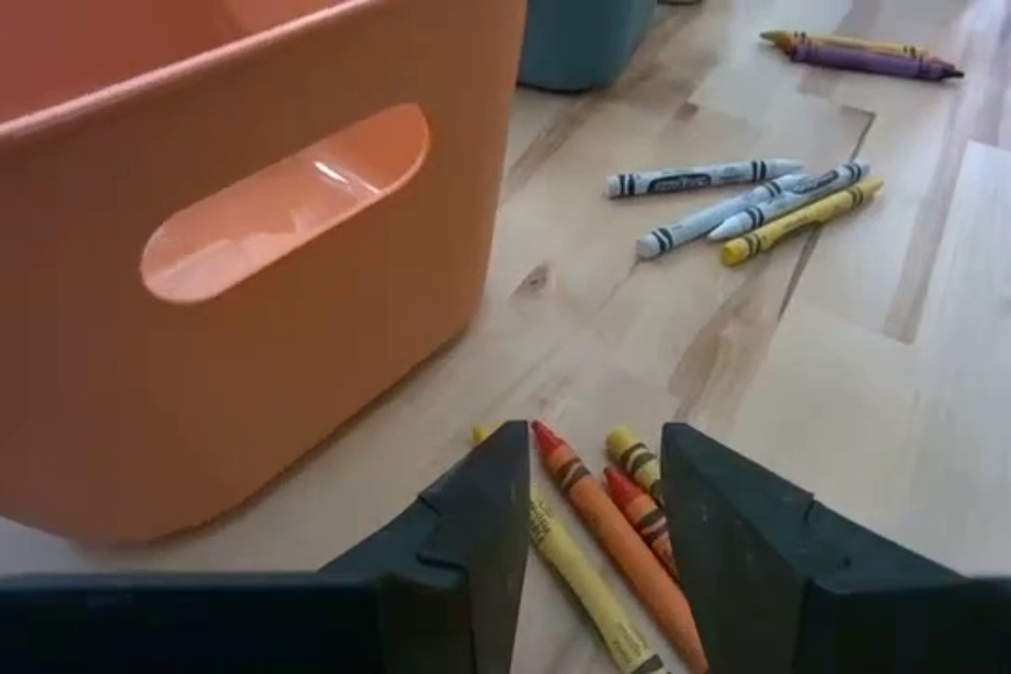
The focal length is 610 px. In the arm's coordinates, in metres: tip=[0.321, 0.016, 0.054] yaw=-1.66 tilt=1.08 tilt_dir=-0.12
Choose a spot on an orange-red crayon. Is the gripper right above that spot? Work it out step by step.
Orange-red crayon: at (656, 588)
Where the gripper would land: (571, 567)
Gap right in the picture: about 0.020 m
Gap up in the picture: about -0.004 m
Picture right, in the arm's axes = (cos(yaw), sin(yaw)) = (cos(-1.66), sin(-1.66)) = (-0.089, -0.996)
Picture up, in the arm's axes = (-sin(yaw), cos(yaw)) = (0.996, -0.089)
Move = gap right * picture right + gap up * picture up = 0.020 * (-0.089, -0.996) + (-0.004) * (0.996, -0.089) = (-0.006, -0.020) m
Goal = tip + move = (0.321, 0.016) + (-0.006, -0.020) = (0.315, -0.004) m
Length of the move = sqrt((-0.006)^2 + (-0.020)^2) = 0.021 m
Lined up (within 0.02 m)? 0.021 >= 0.02, so no
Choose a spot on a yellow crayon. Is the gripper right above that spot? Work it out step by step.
Yellow crayon: at (755, 242)
Where the gripper would land: (571, 567)
Gap right in the picture: about 0.073 m
Gap up in the picture: about 0.124 m
Picture right, in the arm's axes = (cos(yaw), sin(yaw)) = (cos(-1.66), sin(-1.66)) = (-0.089, -0.996)
Picture up, in the arm's axes = (-sin(yaw), cos(yaw)) = (0.996, -0.089)
Move = gap right * picture right + gap up * picture up = 0.073 * (-0.089, -0.996) + 0.124 * (0.996, -0.089) = (0.117, -0.084) m
Goal = tip + move = (0.321, 0.016) + (0.117, -0.084) = (0.438, -0.068) m
Length of the move = sqrt(0.117^2 + (-0.084)^2) = 0.144 m
Lined up (within 0.02 m)? 0.144 >= 0.02, so no
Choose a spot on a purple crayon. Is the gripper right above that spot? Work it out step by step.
Purple crayon: at (834, 57)
Where the gripper would land: (571, 567)
Gap right in the picture: about 0.154 m
Gap up in the picture: about 0.285 m
Picture right, in the arm's axes = (cos(yaw), sin(yaw)) = (cos(-1.66), sin(-1.66)) = (-0.089, -0.996)
Picture up, in the arm's axes = (-sin(yaw), cos(yaw)) = (0.996, -0.089)
Move = gap right * picture right + gap up * picture up = 0.154 * (-0.089, -0.996) + 0.285 * (0.996, -0.089) = (0.270, -0.179) m
Goal = tip + move = (0.321, 0.016) + (0.270, -0.179) = (0.591, -0.163) m
Length of the move = sqrt(0.270^2 + (-0.179)^2) = 0.324 m
Lined up (within 0.02 m)? 0.324 >= 0.02, so no
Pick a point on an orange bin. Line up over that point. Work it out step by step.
Orange bin: at (223, 158)
Where the gripper would land: (571, 567)
Gap right in the picture: about -0.061 m
Gap up in the picture: about 0.024 m
Picture right, in the arm's axes = (cos(yaw), sin(yaw)) = (cos(-1.66), sin(-1.66)) = (-0.089, -0.996)
Picture up, in the arm's axes = (-sin(yaw), cos(yaw)) = (0.996, -0.089)
Move = gap right * picture right + gap up * picture up = -0.061 * (-0.089, -0.996) + 0.024 * (0.996, -0.089) = (0.029, 0.059) m
Goal = tip + move = (0.321, 0.016) + (0.029, 0.059) = (0.350, 0.075) m
Length of the move = sqrt(0.029^2 + 0.059^2) = 0.066 m
Lined up before moving (within 0.02 m)? 0.066 >= 0.02, so no
